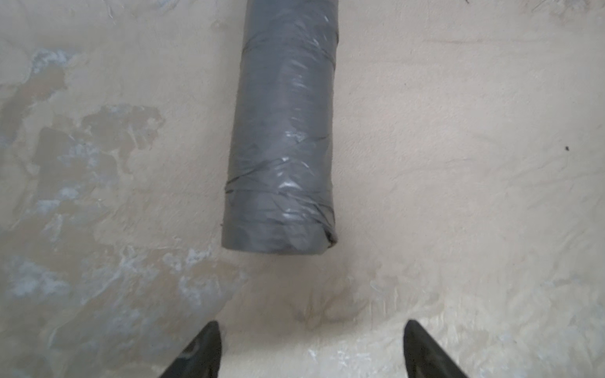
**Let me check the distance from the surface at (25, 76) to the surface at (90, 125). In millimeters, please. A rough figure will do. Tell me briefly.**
That's roughly 40 mm.

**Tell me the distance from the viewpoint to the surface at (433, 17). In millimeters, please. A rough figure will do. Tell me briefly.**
I'd say 152 mm.

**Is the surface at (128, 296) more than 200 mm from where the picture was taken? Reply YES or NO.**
NO.

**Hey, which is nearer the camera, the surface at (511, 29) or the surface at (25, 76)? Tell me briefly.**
I'd say the surface at (25, 76).

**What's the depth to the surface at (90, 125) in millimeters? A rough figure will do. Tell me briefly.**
It's roughly 131 mm from the lens.

